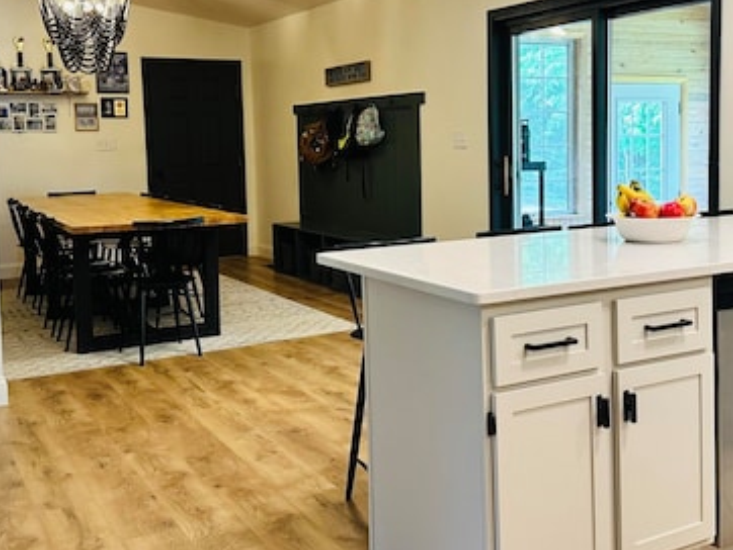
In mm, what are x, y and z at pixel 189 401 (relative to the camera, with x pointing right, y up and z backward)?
(-875, -619, -4244)

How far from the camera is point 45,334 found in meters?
5.78

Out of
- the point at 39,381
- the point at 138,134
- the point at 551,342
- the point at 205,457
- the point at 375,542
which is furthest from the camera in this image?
the point at 138,134

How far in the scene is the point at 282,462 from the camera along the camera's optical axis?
11.2 ft

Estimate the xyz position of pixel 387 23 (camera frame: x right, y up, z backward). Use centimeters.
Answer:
(17, 204, -660)

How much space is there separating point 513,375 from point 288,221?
268 inches

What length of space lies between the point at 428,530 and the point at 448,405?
0.39 m

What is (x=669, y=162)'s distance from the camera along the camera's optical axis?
449cm

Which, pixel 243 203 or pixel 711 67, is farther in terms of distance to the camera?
pixel 243 203

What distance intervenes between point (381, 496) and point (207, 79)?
7.15 meters

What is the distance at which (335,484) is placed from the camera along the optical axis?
10.5ft

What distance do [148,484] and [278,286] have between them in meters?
4.23

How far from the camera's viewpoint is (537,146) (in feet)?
17.5

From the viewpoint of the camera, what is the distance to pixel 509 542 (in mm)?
2079

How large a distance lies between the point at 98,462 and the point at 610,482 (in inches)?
85.1

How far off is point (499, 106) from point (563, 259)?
328cm

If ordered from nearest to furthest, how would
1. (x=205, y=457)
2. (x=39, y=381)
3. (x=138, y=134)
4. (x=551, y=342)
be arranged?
(x=551, y=342) → (x=205, y=457) → (x=39, y=381) → (x=138, y=134)

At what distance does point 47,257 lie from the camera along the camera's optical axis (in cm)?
594

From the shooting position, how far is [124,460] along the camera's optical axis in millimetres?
3510

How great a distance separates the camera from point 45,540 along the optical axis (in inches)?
111

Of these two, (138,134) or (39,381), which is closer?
(39,381)

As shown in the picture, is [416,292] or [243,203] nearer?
[416,292]

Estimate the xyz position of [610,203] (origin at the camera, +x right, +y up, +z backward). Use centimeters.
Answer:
(143, 42, -482)
